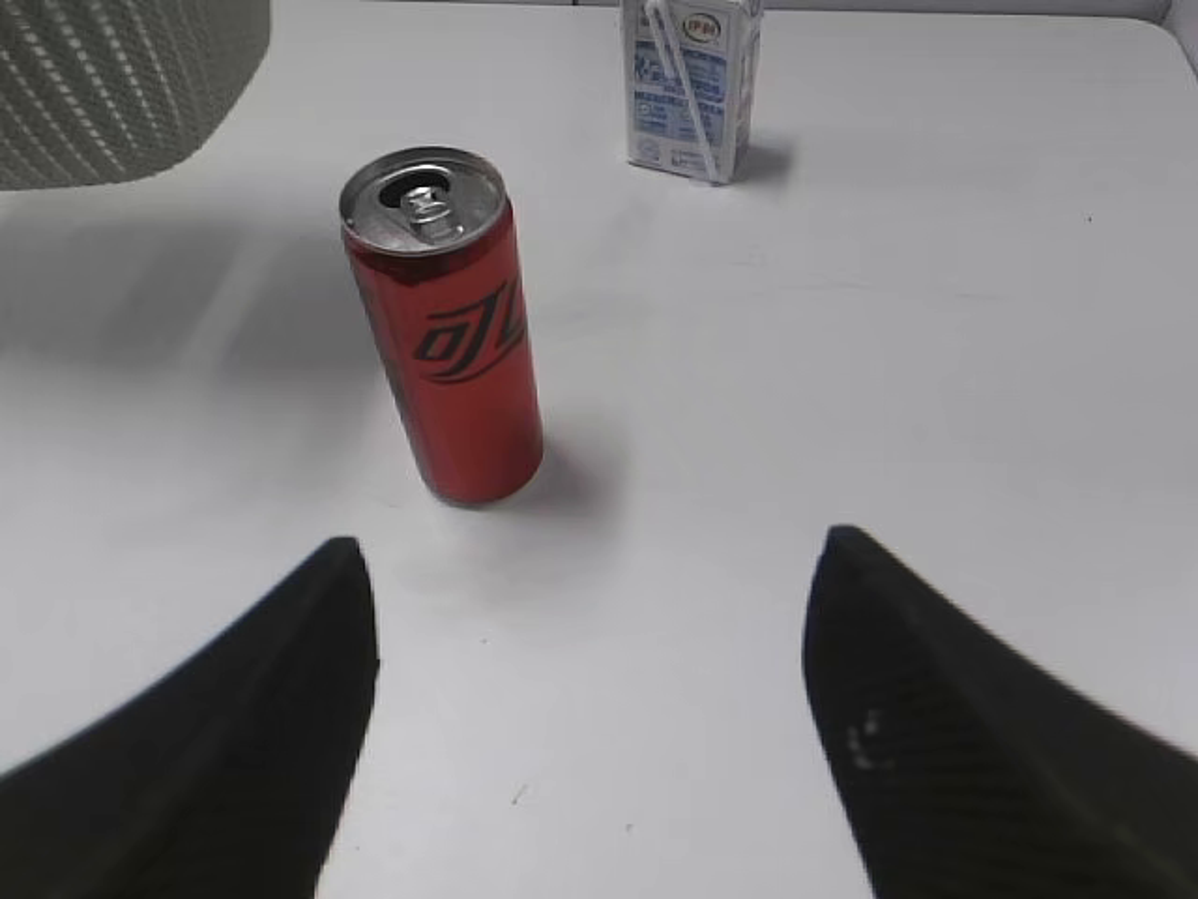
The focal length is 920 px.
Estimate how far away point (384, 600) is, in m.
0.359
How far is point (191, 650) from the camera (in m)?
0.350
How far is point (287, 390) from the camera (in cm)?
43.2
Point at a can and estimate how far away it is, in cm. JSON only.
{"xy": [425, 210], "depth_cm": 28.8}
